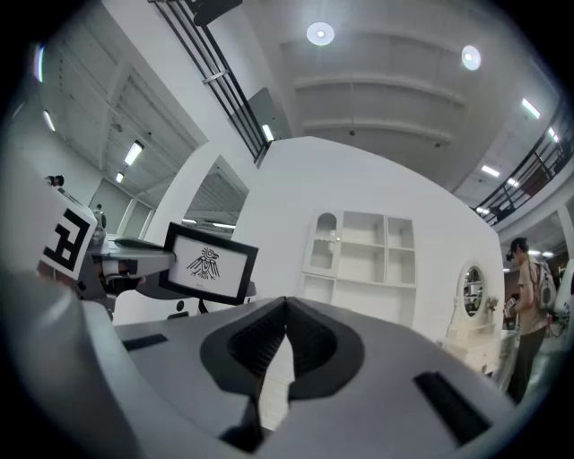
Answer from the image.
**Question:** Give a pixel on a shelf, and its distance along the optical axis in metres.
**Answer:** x=364, y=255, 1.2 metres

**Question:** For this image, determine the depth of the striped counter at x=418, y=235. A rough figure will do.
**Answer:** This photo doesn't show any striped counter.

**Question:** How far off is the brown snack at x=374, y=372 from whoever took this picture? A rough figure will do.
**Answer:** I don't see any brown snack in this image.

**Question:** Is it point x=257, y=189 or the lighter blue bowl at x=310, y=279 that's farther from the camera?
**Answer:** This image doesn't seem to have a lighter blue bowl in it.

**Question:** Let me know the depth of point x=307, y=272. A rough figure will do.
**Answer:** 1.1 metres.

